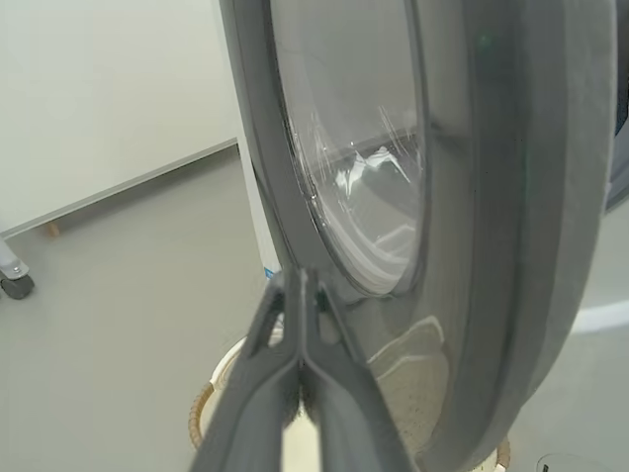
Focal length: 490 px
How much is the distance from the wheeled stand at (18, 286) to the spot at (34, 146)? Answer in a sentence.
That's roughly 0.307m.
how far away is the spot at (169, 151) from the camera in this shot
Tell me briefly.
Somewhere near 1.241m.
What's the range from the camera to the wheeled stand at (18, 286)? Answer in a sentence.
That's 1.012m.
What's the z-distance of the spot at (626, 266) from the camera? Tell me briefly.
0.358m or so.
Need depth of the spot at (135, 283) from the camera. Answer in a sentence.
It's about 1.033m away.
